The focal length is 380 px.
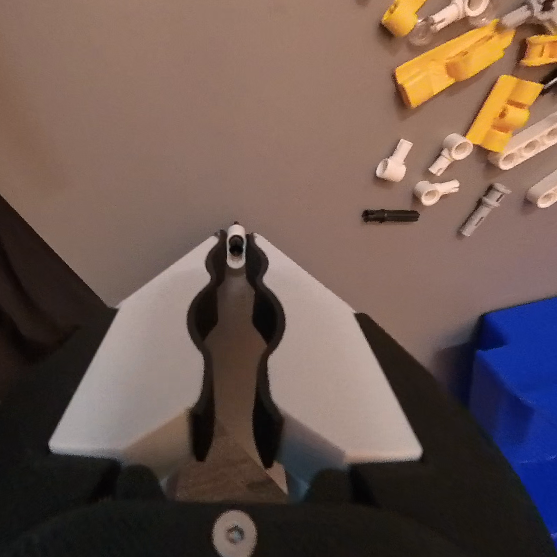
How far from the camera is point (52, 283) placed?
252 mm

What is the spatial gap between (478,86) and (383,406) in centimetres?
12.7

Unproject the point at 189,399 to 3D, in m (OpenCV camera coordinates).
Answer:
(-0.017, 0.023, 0.071)

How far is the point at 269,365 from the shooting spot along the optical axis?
8.0 cm

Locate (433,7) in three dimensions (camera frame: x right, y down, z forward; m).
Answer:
(0.048, -0.086, 0.126)

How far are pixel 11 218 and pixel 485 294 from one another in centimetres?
27.0

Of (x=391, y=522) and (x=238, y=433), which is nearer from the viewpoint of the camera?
(x=391, y=522)

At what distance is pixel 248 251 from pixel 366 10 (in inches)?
3.34

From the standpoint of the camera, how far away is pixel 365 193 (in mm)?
163

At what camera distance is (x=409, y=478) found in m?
0.06

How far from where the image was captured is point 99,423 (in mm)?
65

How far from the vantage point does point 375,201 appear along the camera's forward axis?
0.546 feet

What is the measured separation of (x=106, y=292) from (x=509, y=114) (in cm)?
17.7

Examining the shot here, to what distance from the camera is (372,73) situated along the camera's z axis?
0.444 feet

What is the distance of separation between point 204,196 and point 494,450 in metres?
0.12

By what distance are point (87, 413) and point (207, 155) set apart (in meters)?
0.10

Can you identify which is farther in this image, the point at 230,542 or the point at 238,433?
the point at 238,433

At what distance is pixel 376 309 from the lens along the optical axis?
206 mm

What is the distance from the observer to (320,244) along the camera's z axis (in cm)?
17.6

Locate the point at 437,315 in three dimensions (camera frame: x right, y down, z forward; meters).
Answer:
(0.083, 0.020, 0.215)
